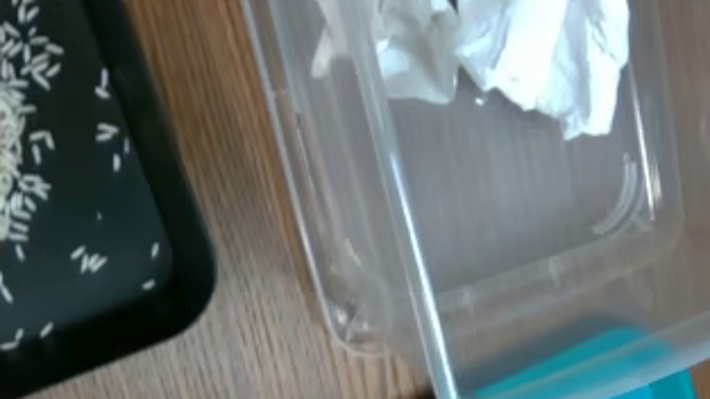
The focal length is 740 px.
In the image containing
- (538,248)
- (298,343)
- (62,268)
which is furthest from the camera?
(538,248)

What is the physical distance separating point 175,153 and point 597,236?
0.663 feet

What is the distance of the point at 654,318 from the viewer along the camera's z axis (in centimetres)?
35.1

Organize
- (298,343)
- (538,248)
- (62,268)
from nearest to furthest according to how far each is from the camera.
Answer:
(62,268) → (298,343) → (538,248)

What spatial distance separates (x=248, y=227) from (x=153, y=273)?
42 mm

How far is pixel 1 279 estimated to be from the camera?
0.265m

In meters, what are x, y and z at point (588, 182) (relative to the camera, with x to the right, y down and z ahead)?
(0.110, -0.007, 0.353)

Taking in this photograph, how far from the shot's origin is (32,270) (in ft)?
0.885

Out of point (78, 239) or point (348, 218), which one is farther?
point (348, 218)

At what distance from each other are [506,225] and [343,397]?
0.352ft

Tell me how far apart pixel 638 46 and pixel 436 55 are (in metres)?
0.125

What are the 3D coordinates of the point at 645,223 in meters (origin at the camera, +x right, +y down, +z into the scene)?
(0.142, 0.012, 0.365)

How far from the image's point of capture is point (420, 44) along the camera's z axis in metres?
0.279

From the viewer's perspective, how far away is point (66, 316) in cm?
27.5

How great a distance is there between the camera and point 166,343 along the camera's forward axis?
0.290 m

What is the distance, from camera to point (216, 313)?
0.297m

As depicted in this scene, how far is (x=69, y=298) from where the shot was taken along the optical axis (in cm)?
27.5

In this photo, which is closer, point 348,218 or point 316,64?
point 316,64

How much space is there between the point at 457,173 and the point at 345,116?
6.8 centimetres

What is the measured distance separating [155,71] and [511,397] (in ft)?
0.582

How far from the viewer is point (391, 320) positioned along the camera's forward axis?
316 mm

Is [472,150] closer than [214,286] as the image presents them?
No

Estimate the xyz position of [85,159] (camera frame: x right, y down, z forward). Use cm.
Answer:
(-10.1, -1.5, 27.5)
